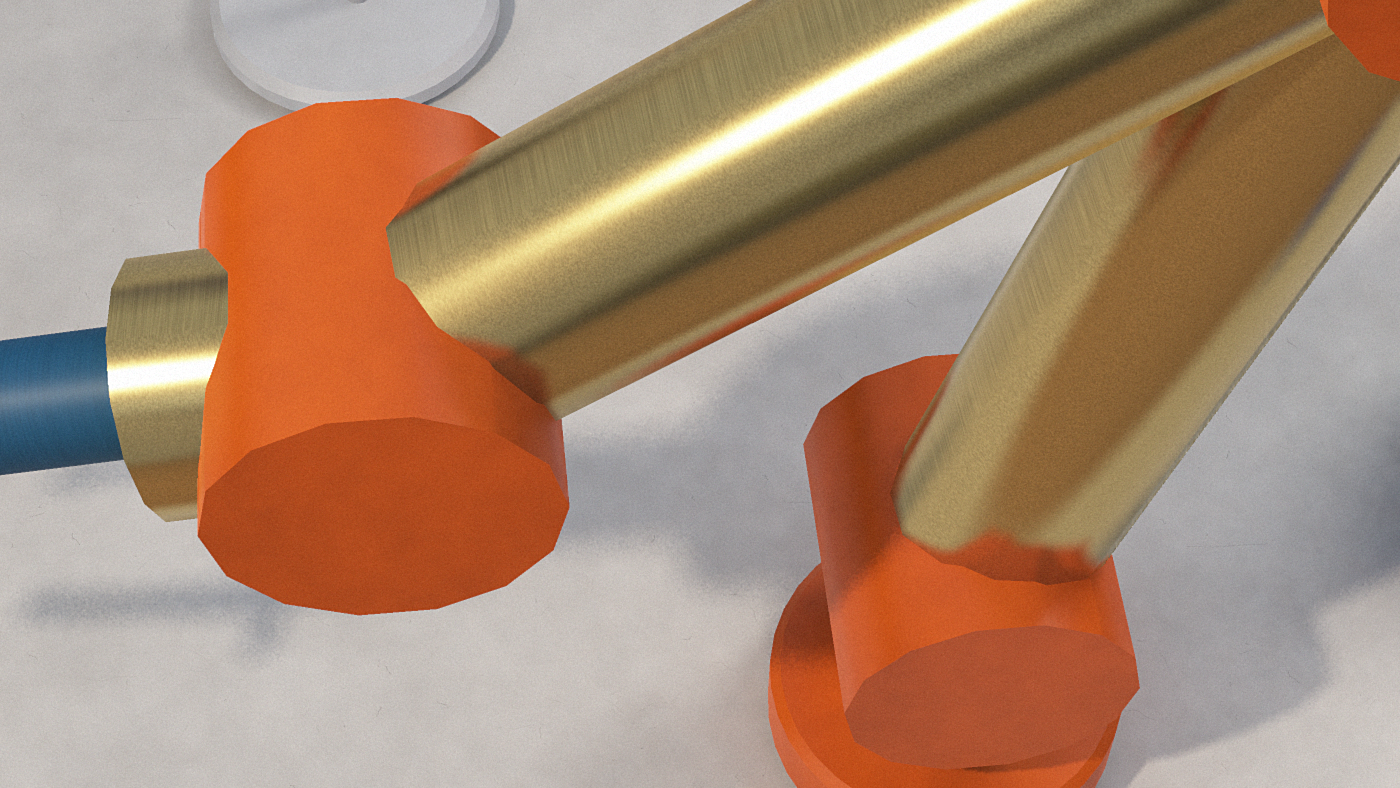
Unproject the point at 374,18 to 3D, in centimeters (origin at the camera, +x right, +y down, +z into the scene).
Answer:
(-15.6, -18.0, 125.7)

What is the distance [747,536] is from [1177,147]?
40.4cm

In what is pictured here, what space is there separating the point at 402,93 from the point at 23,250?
189 mm

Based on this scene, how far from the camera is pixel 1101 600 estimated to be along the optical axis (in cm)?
92.3

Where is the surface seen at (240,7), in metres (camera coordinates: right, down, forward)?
(-0.220, -0.185, 1.260)

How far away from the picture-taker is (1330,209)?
0.753m

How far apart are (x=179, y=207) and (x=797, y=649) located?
0.376 metres

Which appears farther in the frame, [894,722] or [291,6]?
[291,6]

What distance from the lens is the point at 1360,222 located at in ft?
3.987

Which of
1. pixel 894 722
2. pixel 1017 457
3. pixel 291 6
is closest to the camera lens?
pixel 1017 457

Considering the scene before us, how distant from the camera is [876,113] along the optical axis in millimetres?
695

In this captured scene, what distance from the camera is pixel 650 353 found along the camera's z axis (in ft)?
2.449

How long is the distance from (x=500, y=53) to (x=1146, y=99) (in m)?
0.622

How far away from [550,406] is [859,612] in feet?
0.694

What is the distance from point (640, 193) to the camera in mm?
718

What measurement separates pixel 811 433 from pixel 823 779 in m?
0.136

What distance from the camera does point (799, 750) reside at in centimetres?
102.2

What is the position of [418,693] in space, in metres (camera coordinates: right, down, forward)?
(-0.115, 0.122, 1.071)

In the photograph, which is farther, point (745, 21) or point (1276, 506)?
point (1276, 506)

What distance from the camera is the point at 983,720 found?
3.128 feet

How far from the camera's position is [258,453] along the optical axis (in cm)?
72.6

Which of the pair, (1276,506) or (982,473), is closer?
(982,473)

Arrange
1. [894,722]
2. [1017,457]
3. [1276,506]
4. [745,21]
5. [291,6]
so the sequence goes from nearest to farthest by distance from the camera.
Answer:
[745,21]
[1017,457]
[894,722]
[1276,506]
[291,6]
